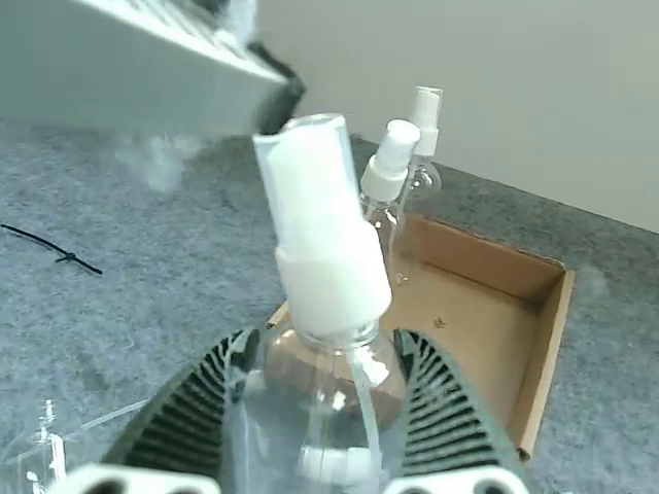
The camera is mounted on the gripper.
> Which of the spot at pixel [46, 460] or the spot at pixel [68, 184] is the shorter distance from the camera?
the spot at pixel [46, 460]
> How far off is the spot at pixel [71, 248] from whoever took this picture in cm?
about 36.4 cm
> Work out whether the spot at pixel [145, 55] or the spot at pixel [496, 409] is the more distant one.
the spot at pixel [496, 409]
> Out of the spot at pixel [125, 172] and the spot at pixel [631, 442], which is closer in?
the spot at pixel [631, 442]
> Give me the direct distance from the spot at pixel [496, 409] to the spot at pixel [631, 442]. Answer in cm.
about 7.8 cm
